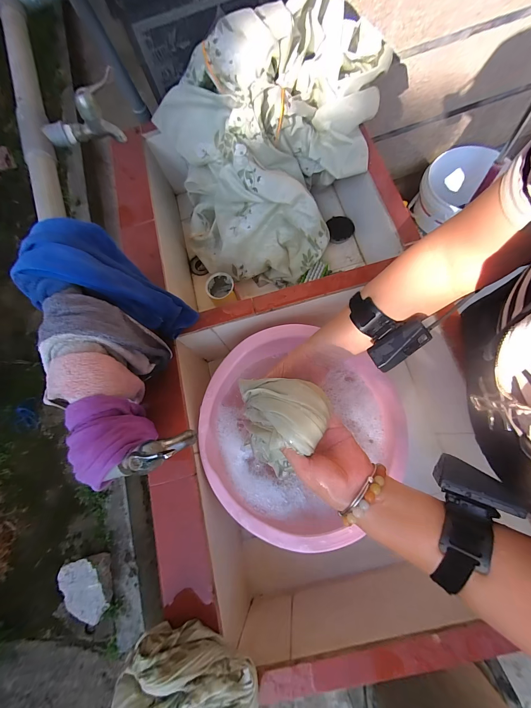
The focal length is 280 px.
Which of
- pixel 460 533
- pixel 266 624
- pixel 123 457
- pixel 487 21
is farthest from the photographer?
pixel 487 21

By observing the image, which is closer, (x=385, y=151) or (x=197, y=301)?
(x=197, y=301)

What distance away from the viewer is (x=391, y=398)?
0.507 meters

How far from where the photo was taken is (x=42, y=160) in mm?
388

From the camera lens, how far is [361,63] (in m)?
0.578

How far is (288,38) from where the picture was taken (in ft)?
1.723

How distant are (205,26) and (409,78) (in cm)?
63.6

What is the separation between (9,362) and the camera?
1525mm

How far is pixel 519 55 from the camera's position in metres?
0.911

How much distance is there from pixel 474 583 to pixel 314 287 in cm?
43.1

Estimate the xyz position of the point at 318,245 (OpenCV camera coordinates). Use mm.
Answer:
(124, -253, 657)

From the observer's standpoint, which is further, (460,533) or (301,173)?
(301,173)

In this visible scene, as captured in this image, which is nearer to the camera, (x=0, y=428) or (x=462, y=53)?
(x=462, y=53)

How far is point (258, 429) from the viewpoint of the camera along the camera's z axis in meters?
0.342

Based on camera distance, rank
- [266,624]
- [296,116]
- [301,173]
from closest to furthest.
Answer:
[266,624], [296,116], [301,173]

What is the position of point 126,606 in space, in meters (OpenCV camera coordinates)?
(-0.544, 0.988, 1.098)

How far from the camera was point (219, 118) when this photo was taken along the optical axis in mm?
597

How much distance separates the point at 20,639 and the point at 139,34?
2055 mm

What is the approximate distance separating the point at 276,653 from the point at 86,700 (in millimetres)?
1339

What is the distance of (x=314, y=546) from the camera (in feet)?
1.378

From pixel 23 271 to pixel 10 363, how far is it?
164.2 cm

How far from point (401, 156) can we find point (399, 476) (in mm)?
1224

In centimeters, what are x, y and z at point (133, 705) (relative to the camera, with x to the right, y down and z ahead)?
(-15.9, 42.5, 34.0)
